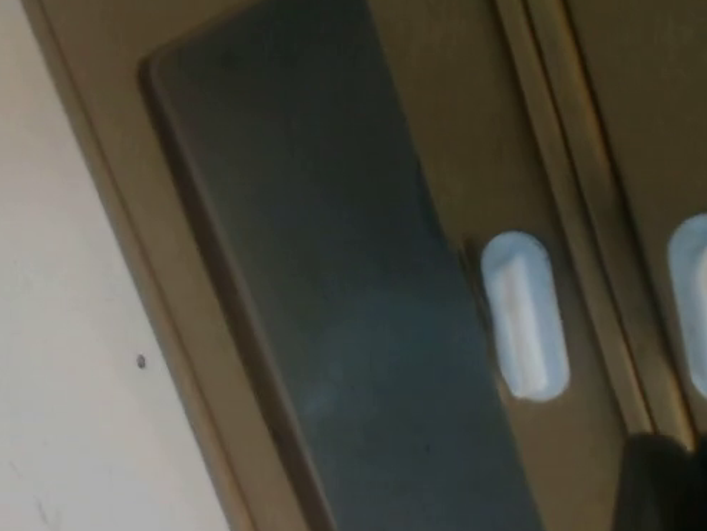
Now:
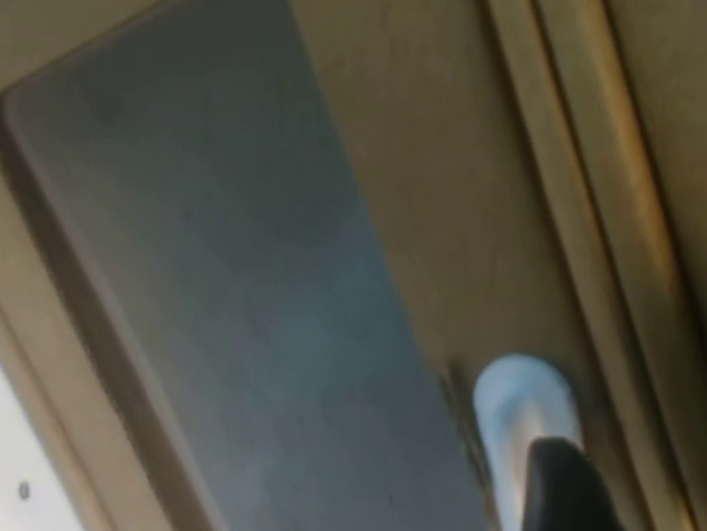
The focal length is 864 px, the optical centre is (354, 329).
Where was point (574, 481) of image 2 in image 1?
on the gripper
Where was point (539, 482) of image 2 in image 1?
on the gripper
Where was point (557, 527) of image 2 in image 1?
on the gripper
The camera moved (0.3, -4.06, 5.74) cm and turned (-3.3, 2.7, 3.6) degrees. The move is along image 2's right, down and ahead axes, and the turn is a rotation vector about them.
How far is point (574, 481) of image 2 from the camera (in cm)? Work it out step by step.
Same point in image 1: it moves with the camera, so can't triangulate
Depth ≈ 9.5 cm
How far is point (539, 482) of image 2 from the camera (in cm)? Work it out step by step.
Same point in image 1: it moves with the camera, so can't triangulate
Depth ≈ 10.4 cm
